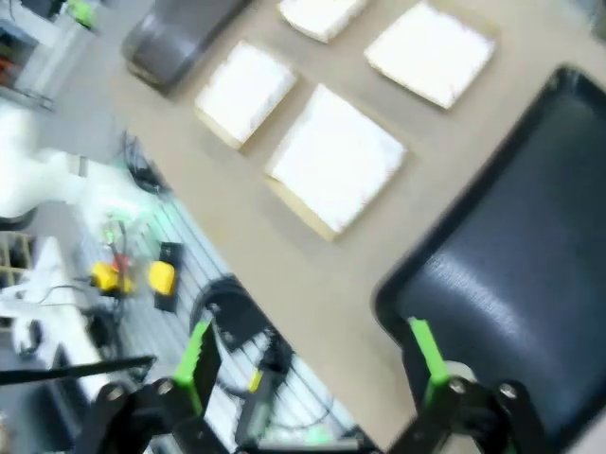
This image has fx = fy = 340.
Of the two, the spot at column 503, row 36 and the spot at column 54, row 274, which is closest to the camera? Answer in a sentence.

In the comparison between the spot at column 503, row 36 and the spot at column 54, row 274, the closer to the camera is the spot at column 503, row 36.

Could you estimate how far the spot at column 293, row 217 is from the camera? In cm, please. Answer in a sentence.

In this image, the depth of the spot at column 293, row 217 is roughly 43.2 cm.

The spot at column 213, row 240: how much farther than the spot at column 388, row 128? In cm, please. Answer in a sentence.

Compared with the spot at column 388, row 128, the spot at column 213, row 240 is farther from the lens by 8.6 cm.

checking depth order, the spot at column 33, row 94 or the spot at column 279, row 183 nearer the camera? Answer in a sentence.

Looking at the spot at column 33, row 94 and the spot at column 279, row 183, the camera sits closer to the spot at column 279, row 183.

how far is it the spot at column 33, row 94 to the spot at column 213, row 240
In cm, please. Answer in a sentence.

The distance from the spot at column 33, row 94 to the spot at column 213, row 240 is 396.1 cm.

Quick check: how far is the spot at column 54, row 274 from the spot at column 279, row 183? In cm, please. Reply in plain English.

Straight-line distance, the spot at column 54, row 274 to the spot at column 279, row 183: 84.2 cm.

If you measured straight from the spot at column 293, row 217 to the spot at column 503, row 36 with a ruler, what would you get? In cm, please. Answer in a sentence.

distance from the spot at column 293, row 217 to the spot at column 503, row 36 is roughly 37.2 cm

